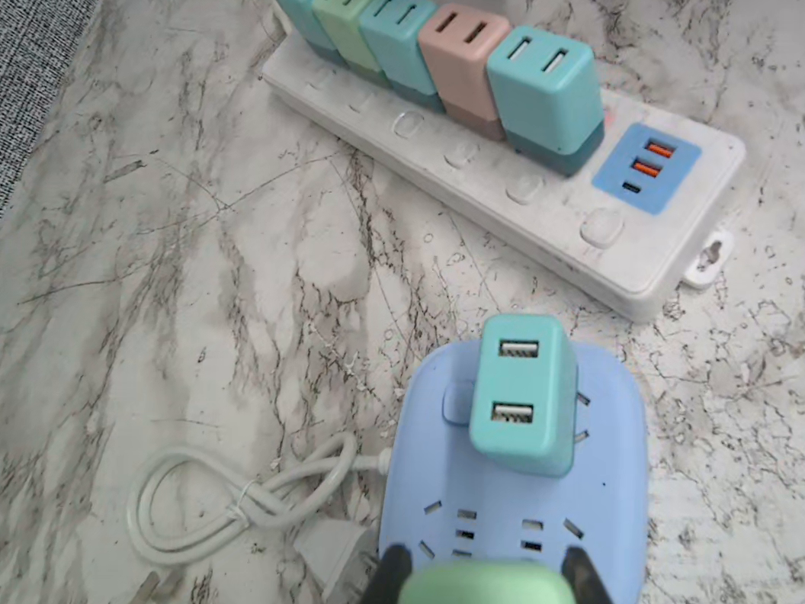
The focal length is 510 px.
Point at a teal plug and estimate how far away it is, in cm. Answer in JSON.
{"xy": [538, 68], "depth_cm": 19.3}
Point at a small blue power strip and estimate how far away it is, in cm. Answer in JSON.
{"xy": [462, 509], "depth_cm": 17.6}
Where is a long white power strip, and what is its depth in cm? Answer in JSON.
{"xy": [624, 252], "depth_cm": 20.1}
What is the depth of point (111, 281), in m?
0.340
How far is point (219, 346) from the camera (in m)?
0.287
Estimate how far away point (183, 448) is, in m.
0.265
